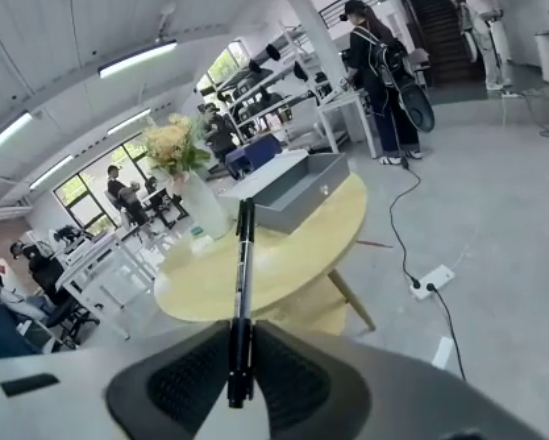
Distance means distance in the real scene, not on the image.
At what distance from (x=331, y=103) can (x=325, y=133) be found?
41.1cm

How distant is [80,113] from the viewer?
242.3 cm

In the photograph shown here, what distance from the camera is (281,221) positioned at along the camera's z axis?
0.379 m

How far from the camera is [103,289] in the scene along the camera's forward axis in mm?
1683

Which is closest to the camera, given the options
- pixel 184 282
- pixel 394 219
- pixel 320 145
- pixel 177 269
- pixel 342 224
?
pixel 342 224

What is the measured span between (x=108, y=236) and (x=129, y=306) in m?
0.955

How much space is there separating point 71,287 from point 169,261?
1425 mm

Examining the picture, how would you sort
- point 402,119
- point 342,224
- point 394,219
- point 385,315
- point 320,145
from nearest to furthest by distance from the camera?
point 342,224, point 385,315, point 394,219, point 402,119, point 320,145

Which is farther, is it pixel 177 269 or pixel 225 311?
pixel 177 269

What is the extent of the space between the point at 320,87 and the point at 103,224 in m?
5.489

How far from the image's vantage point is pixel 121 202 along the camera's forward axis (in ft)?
9.856

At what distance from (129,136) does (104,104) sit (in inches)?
50.63

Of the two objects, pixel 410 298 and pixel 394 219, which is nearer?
pixel 410 298

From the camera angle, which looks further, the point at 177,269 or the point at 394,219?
the point at 394,219

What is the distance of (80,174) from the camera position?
338.1 cm

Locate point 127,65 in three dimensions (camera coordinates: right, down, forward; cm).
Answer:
(-188.7, -213.6, 182.6)

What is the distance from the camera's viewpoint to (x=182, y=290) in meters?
0.369

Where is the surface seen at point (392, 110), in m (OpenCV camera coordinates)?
(1.148, -1.034, 1.658)

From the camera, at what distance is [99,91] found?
230.2 cm

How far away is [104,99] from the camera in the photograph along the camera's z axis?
2619 millimetres

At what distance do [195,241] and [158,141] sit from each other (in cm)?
31.5

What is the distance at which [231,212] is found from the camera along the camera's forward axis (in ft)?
1.763

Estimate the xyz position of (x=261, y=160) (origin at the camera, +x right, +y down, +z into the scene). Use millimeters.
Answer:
(-193, -943, 3052)
